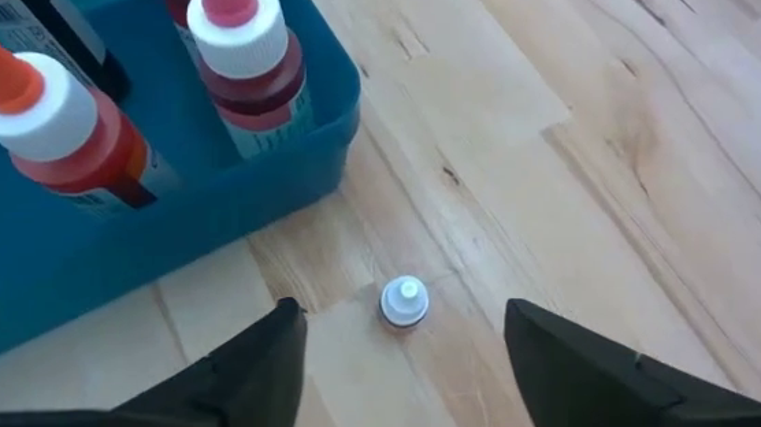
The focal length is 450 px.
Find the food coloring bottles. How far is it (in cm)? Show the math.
Pixel: (63, 121)
Edge pixels: (11, 156), (69, 73)
Apparent size = sqrt((69 - 11)^2 + (156 - 73)^2) = 101 px
Physical size: about 2.9 cm
Distance from the camera = focal length * physical size / apparent size = 450 * 2.9 / 101 = 12.9 cm
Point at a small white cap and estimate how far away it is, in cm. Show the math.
Pixel: (403, 301)
Edge pixels: (398, 276), (410, 327)
Apparent size = sqrt((410 - 398)^2 + (327 - 276)^2) = 52 px
Physical size: about 1.9 cm
Distance from the camera = focal length * physical size / apparent size = 450 * 1.9 / 52 = 16.4 cm
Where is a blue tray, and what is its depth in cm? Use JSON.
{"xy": [132, 251], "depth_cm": 15.8}
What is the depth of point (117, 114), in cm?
13.8
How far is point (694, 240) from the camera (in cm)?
20.4
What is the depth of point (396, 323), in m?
0.168
